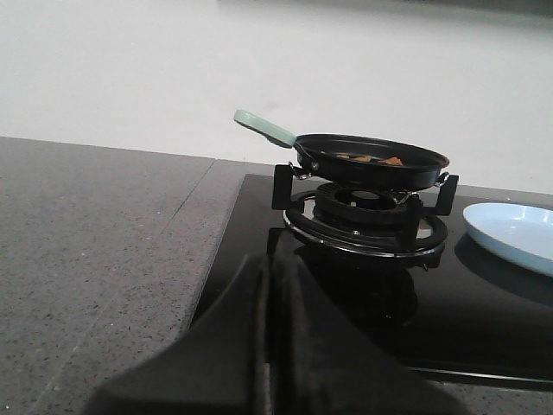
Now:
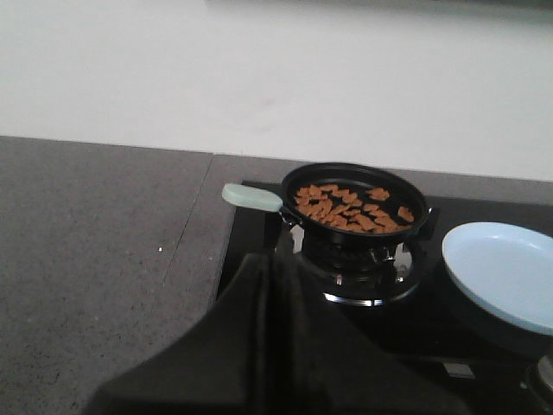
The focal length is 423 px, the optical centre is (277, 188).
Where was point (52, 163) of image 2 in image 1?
[47, 155]
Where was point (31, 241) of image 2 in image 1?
[17, 200]
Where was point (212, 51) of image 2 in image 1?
[221, 52]
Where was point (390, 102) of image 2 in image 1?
[394, 107]
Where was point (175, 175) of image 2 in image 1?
[176, 169]
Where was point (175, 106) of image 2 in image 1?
[180, 108]
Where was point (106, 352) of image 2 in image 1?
[92, 278]
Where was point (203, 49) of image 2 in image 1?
[211, 50]
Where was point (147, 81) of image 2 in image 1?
[153, 81]
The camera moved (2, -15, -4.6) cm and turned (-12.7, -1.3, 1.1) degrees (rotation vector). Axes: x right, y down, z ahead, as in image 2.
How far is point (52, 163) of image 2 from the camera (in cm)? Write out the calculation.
Same point in image 1: (47, 155)
Lens distortion: small
With the camera's turn undone = (47, 155) rotated by (12.7, 1.3, -1.1) degrees = (49, 63)
Parallax in y = 63 − 163 = -100 px
Pixels from centre = 63 − 188 = -125 px
Depth = (focal length × move down − pixels from centre × move ahead) ÷ parallax = (423 × (-15) − (-125) × (-4.6)) ÷ (-100) = (-6345 − 575) ÷ (-100) = -6920 ÷ (-100) = 69.2 cm
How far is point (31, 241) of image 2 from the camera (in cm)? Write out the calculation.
Same point in image 1: (17, 200)
Lens distortion: small
With the camera's turn undone = (17, 200) rotated by (12.7, 1.3, -1.1) degrees = (25, 111)
Parallax in y = 111 − 241 = -130 px
Pixels from centre = 111 − 188 = -77 px
Depth = (focal length × move down − pixels from centre × move ahead) ÷ parallax = (423 × (-15) − (-77) × (-4.6)) ÷ (-130) = (-6345 − 354.2) ÷ (-130) = -6699.2 ÷ (-130) = 51.5 cm
